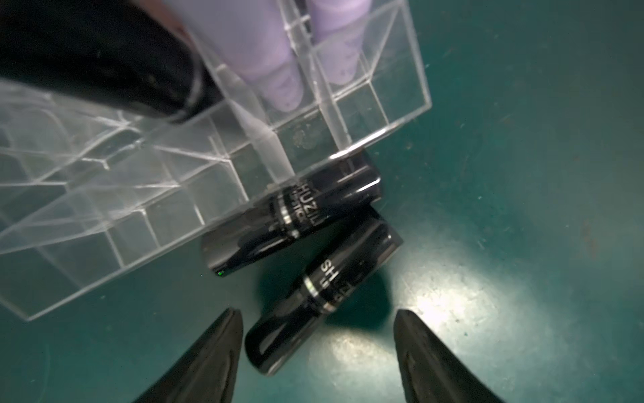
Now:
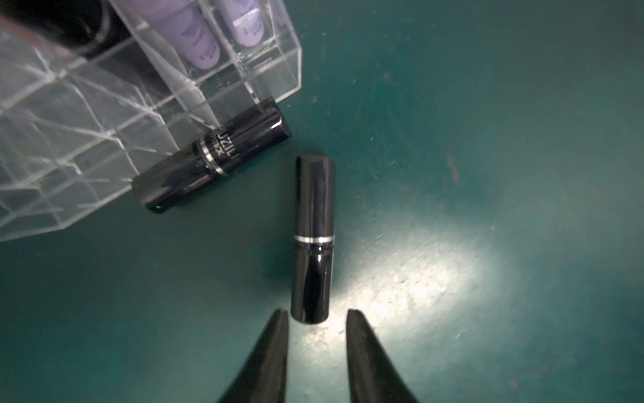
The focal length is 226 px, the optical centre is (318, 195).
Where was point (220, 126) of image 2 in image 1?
[299, 181]
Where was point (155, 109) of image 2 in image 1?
[227, 156]
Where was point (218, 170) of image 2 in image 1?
[295, 234]
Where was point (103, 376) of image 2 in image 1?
out of view
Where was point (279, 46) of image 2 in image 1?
[370, 82]
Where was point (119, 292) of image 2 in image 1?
[178, 347]
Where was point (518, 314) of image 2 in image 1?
out of view
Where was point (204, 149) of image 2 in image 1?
[282, 210]
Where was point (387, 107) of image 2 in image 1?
[504, 159]
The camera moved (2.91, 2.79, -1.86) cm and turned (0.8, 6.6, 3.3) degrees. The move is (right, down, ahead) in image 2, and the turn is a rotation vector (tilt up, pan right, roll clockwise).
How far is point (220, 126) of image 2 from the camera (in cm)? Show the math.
Match in image 1: (299, 181)
Lens distortion: small
Corrected for the turn = (299, 181) rotated by (-0.8, -6.6, -3.3) degrees = (272, 186)
Parallax in y = 186 - 126 = 60 px
Pixels from centre = 186 - 195 = -9 px
Depth = (focal length * move down - pixels from centre * move ahead) / parallax = (226 * 2.79 - (-9) * (-1.86)) / 60 = (630.54 - 16.74) / 60 = 613.8 / 60 = 10.2 cm
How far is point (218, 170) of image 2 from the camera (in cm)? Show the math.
Match in image 1: (295, 234)
Lens distortion: small
Corrected for the turn = (295, 234) rotated by (-0.8, -6.6, -3.3) degrees = (271, 240)
Parallax in y = 240 - 170 = 70 px
Pixels from centre = 240 - 195 = 45 px
Depth = (focal length * move down - pixels from centre * move ahead) / parallax = (226 * 2.79 - 45 * (-1.86)) / 70 = (630.54 - (-83.7)) / 70 = 714.24 / 70 = 10.2 cm
